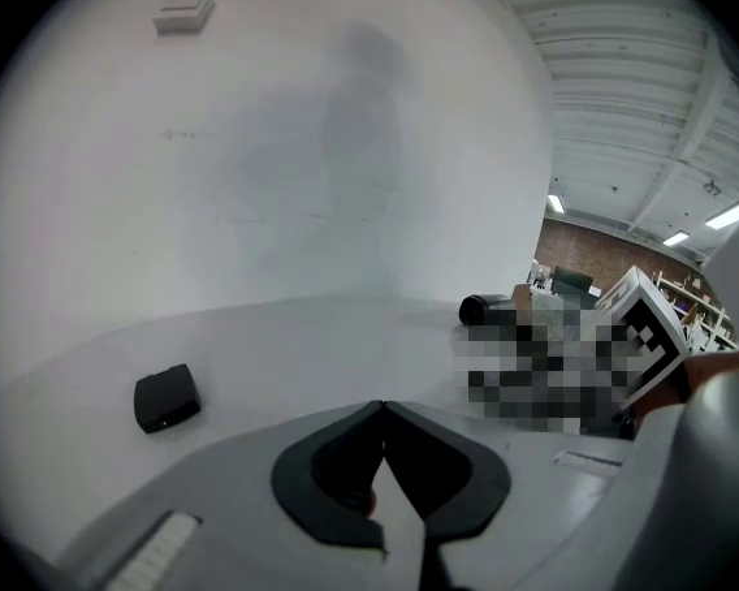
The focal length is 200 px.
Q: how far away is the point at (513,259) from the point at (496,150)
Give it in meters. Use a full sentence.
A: A straight line from the point at (496,150) to the point at (513,259) would be 0.635m long.
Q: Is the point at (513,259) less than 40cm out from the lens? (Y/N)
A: N
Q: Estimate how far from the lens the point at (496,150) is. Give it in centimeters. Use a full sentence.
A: The depth of the point at (496,150) is 58.7cm.
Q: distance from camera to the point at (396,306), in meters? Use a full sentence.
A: The distance between the lens and the point at (396,306) is 0.443m.
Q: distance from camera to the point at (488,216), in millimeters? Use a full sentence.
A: The range from the camera to the point at (488,216) is 695mm.
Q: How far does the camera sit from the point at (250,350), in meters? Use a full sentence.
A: The point at (250,350) appears at a camera distance of 0.238m.
